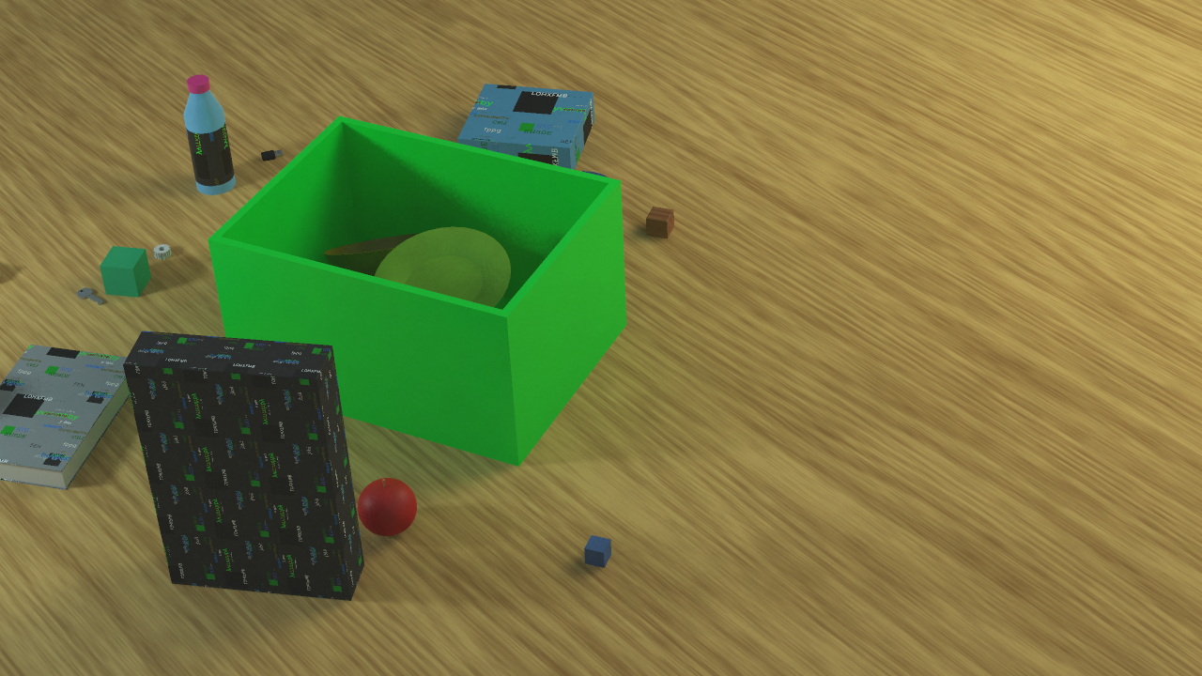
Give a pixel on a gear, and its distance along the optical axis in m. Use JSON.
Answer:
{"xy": [162, 252], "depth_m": 2.876}

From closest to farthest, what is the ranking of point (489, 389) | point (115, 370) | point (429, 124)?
point (489, 389) → point (115, 370) → point (429, 124)

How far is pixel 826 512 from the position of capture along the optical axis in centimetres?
242.8

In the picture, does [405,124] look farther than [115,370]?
Yes

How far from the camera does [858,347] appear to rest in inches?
104.99

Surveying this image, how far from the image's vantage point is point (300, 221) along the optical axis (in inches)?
105.80

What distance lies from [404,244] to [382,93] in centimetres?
64.4

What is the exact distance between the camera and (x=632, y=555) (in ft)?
7.82

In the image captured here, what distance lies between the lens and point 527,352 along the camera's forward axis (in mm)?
2454

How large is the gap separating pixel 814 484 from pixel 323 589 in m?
0.58

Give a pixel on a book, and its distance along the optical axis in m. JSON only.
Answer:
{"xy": [56, 412], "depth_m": 2.580}

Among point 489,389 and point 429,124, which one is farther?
point 429,124

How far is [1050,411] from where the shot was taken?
2.55 m

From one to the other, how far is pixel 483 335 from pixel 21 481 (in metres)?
0.59

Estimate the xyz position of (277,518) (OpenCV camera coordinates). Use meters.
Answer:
(-0.347, 0.194, 2.285)

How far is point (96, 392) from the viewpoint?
260.8cm

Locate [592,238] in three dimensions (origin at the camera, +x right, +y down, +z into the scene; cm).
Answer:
(-1.1, -12.0, 255.0)

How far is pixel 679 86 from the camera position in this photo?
3187 millimetres

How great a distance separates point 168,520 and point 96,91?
113.1 cm
